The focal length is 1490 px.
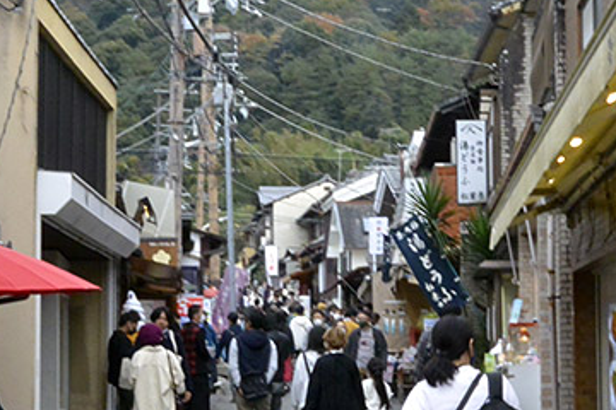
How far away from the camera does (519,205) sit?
469 inches

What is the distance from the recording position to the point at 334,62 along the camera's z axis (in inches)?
2031

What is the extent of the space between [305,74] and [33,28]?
3655cm

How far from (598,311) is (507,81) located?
28.5 feet

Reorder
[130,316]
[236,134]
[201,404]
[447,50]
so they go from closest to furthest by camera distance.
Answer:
[130,316] → [201,404] → [447,50] → [236,134]

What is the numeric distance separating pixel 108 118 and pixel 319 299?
5289cm

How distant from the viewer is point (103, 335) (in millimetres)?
21048

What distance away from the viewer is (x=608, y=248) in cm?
1339

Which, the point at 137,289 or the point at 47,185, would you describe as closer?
the point at 47,185

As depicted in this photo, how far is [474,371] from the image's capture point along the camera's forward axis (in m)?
7.67

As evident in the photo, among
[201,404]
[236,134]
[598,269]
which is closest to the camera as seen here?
[598,269]

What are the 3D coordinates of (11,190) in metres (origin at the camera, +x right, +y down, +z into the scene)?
(-3.22, -0.16, 16.06)

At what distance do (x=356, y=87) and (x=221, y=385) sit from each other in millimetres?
17975

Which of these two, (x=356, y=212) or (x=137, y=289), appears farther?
(x=356, y=212)

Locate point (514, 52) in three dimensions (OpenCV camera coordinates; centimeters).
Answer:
(323, -240, 2335)

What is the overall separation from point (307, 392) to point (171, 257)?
11994mm

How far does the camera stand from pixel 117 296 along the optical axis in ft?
73.5

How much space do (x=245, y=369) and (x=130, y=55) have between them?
849 inches

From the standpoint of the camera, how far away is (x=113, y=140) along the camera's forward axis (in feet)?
74.0

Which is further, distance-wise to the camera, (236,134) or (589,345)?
(236,134)

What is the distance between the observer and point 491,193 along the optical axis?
86.2 feet

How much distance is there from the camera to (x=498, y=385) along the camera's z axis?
7575mm

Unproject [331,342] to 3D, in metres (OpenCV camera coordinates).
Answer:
(0.27, 1.64, 17.65)
